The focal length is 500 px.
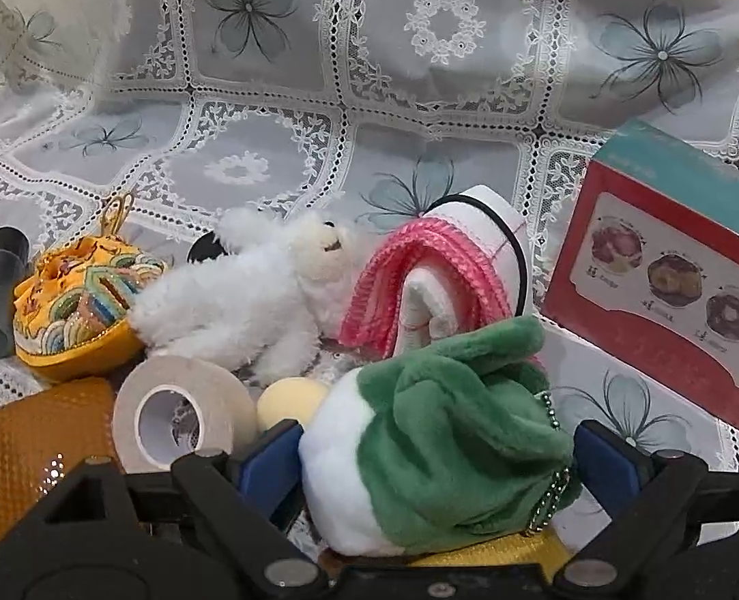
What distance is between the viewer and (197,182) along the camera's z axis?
0.31 m

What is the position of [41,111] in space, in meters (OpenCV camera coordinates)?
(-0.293, -0.160, 0.355)

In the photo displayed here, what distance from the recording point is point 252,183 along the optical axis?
311 millimetres

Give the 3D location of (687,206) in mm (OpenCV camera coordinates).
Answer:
(121, -37, 166)

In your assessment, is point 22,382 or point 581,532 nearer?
point 581,532

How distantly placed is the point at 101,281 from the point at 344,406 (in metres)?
0.12

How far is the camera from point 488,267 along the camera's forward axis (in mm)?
167

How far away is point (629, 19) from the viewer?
8.75 inches

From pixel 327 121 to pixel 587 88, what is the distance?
0.17 metres

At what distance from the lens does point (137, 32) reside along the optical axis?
0.31 metres

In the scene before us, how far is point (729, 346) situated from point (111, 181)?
360 millimetres

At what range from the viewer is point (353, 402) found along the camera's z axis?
0.14 m

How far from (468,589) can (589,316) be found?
0.20 meters

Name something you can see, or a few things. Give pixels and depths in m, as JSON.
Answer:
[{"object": "small yellow ball", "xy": [291, 403], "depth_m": 0.167}, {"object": "white fluffy plush animal", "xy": [254, 297], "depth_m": 0.194}, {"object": "orange embroidered pouch", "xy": [76, 290], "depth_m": 0.176}, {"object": "tape roll", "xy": [179, 414], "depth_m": 0.162}, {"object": "yellow box", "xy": [499, 553], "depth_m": 0.131}]

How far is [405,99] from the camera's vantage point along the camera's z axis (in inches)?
11.04

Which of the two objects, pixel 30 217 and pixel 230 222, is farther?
pixel 30 217

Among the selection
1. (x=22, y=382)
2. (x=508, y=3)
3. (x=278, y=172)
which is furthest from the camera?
(x=278, y=172)

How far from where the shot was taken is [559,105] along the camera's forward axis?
25.9 cm
